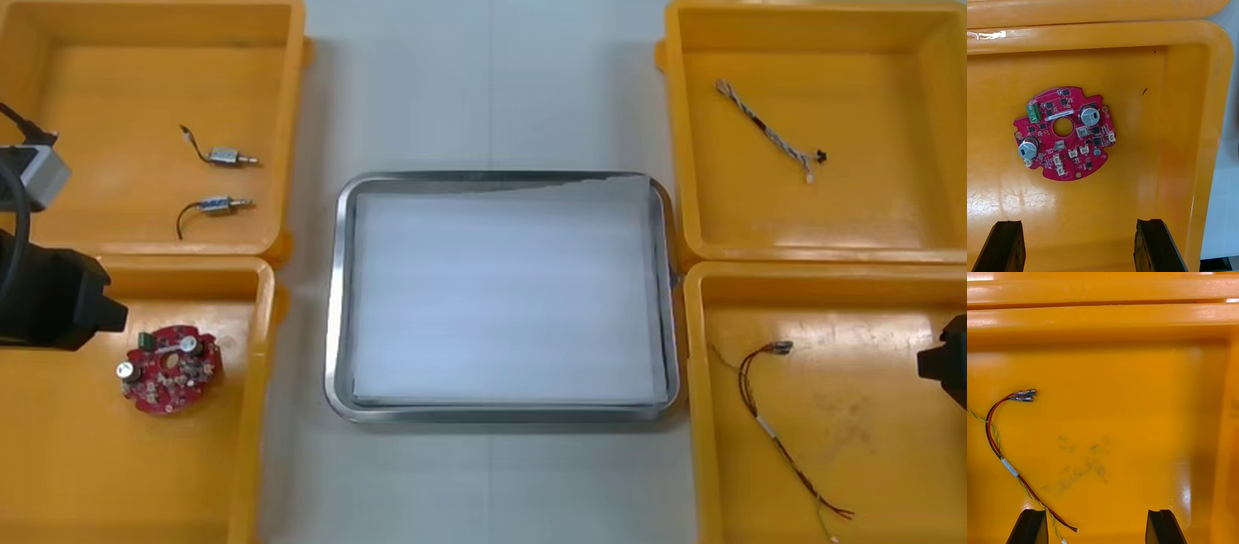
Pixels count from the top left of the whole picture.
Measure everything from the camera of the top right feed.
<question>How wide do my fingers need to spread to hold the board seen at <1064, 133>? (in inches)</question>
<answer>roughly 3.5 inches</answer>
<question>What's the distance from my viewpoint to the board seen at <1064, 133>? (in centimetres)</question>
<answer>roughly 24.0 centimetres</answer>
